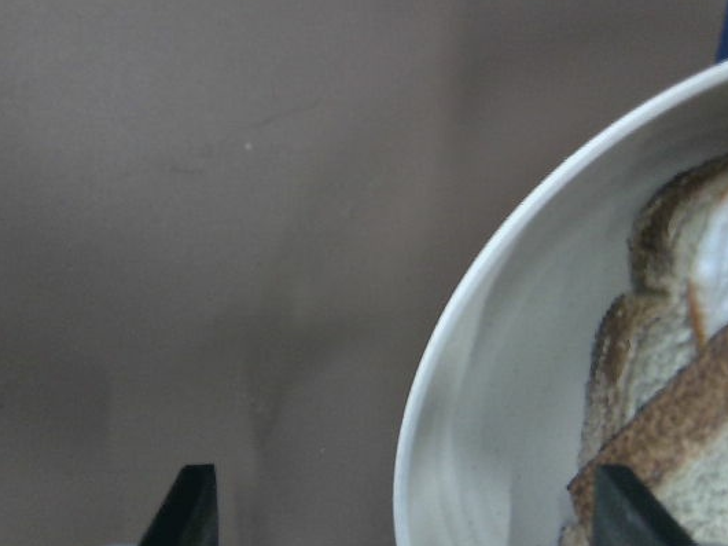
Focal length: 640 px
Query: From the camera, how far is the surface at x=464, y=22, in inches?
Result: approximately 5.5 inches
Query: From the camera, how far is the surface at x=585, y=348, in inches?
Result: approximately 6.6 inches
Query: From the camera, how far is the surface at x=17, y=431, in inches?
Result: approximately 6.2 inches
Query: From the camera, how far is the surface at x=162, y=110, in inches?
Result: approximately 5.4 inches
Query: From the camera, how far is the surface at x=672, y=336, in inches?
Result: approximately 5.9 inches
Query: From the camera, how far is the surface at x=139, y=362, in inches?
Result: approximately 6.1 inches
